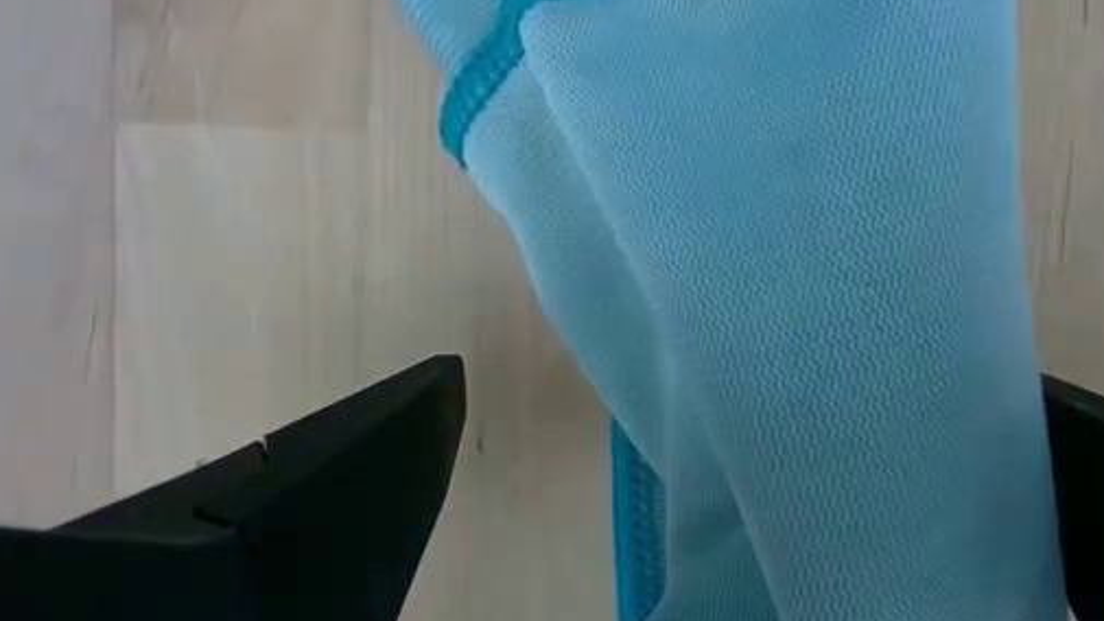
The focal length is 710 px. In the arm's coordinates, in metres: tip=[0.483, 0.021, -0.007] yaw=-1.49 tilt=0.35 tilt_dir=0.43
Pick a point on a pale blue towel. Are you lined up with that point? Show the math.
Pale blue towel: at (779, 254)
Spot straight below the gripper: (718, 384)
Error right in the picture ~ 0.008 m
Error up in the picture ~ 0.020 m
Picture right, in the arm's axes = (cos(yaw), sin(yaw)) = (cos(-1.49), sin(-1.49)) = (0.081, -0.997)
Picture up, in the arm's axes = (-sin(yaw), cos(yaw)) = (0.997, 0.081)
Move = error right * picture right + error up * picture up = 0.008 * (0.081, -0.997) + 0.020 * (0.997, 0.081) = (0.021, -0.006) m
Target = tip + move = (0.483, 0.021) + (0.021, -0.006) = (0.504, 0.015) m
Distance to move = sqrt(0.021**2 + (-0.006)**2) = 0.022 m
Lined up (within 0.02 m)? 0.022 >= 0.02, so no
